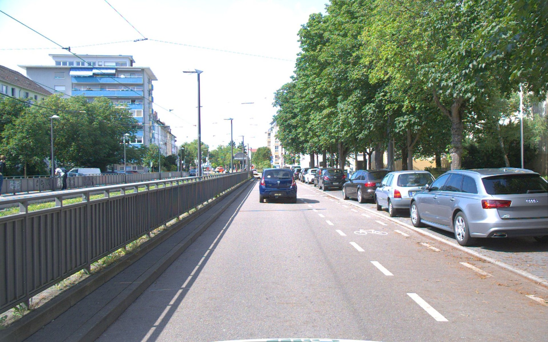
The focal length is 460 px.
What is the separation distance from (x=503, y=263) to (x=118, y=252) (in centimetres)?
609

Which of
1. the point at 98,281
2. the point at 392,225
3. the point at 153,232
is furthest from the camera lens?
the point at 392,225

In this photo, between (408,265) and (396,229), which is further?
(396,229)

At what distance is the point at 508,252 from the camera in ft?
27.0

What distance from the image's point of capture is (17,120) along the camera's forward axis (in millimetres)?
46877

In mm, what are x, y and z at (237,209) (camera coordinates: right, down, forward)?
(-1526, 1468, 17370)

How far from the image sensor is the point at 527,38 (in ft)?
24.3

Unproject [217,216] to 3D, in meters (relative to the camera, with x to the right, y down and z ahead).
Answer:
(-1.87, 1.42, 14.16)

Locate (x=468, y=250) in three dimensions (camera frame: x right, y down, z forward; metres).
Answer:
(3.61, 1.50, 8.75)

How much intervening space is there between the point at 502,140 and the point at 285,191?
2941cm

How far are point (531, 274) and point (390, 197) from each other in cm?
824

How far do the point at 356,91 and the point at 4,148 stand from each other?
107 feet

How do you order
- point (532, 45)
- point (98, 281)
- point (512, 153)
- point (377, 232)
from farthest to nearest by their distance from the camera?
point (512, 153), point (377, 232), point (532, 45), point (98, 281)

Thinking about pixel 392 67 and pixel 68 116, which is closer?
pixel 392 67

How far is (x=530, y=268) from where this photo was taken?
23.2ft

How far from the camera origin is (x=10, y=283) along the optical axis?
378 cm

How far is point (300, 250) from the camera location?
8.67 m

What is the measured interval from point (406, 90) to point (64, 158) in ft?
178

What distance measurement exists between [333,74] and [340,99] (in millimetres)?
3724

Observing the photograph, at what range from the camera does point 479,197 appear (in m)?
8.78

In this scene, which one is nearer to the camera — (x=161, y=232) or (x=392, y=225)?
(x=161, y=232)

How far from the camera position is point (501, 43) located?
7.02m

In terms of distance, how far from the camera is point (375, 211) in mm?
16456
